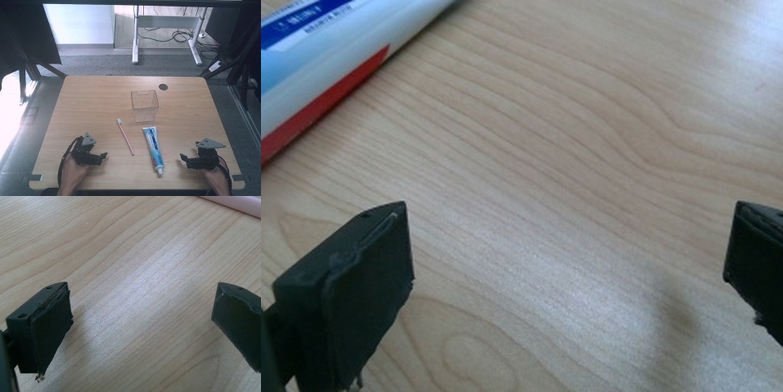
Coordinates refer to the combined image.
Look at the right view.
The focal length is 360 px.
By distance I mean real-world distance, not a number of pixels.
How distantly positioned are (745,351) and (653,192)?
60 mm

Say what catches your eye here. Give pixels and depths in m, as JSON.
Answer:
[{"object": "toothpaste tube", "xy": [289, 49], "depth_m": 0.134}]

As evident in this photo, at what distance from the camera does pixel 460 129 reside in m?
0.152

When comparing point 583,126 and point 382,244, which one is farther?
point 583,126

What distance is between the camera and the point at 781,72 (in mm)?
167

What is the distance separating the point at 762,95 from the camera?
0.523 feet

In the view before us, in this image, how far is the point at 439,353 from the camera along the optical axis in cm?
10.8

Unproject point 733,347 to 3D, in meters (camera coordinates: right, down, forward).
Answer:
(0.065, 0.047, 0.106)

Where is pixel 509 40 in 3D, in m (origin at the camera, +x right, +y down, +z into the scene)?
(-0.006, -0.080, 0.182)

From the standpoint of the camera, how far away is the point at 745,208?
0.267ft

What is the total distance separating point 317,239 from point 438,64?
0.096 metres

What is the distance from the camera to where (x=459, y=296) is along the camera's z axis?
0.116 m

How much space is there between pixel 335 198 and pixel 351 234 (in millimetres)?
69

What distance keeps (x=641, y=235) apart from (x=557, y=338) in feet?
0.153

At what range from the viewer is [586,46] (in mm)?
178

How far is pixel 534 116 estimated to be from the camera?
6.10 inches

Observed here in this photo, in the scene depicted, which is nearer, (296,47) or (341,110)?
(296,47)

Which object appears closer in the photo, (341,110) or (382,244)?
(382,244)
